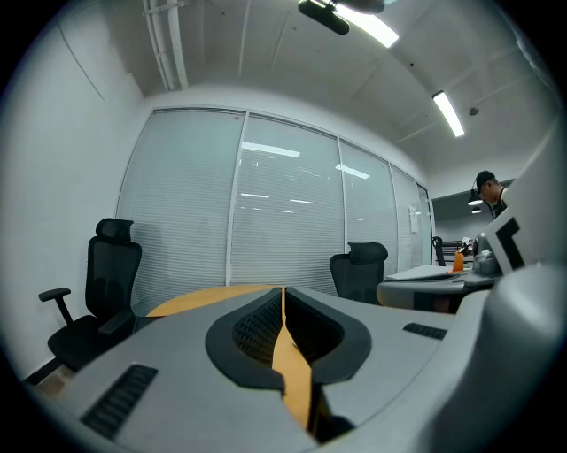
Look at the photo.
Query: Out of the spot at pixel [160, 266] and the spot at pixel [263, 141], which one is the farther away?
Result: The spot at pixel [263, 141]
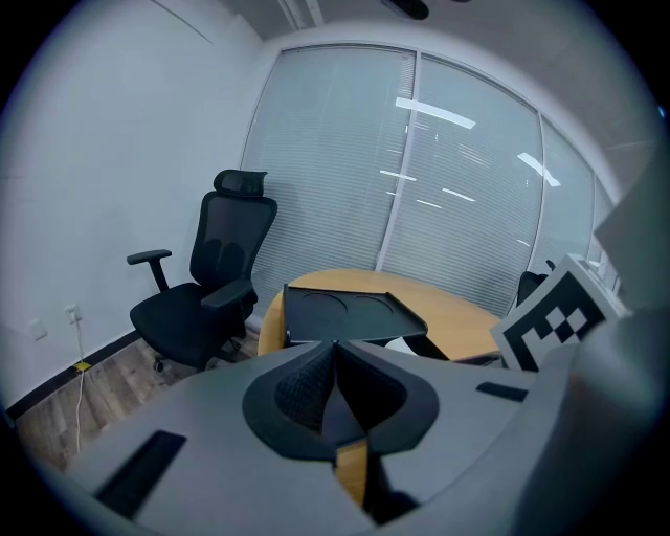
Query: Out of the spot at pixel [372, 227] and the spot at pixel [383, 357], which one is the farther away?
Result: The spot at pixel [372, 227]
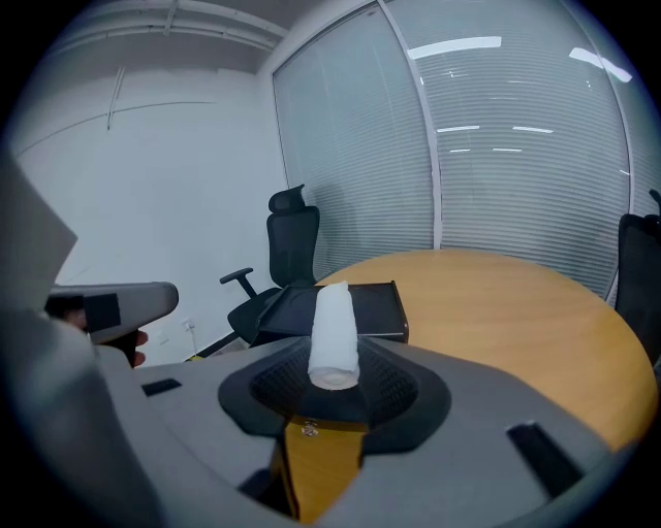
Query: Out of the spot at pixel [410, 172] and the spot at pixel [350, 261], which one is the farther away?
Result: The spot at pixel [350, 261]
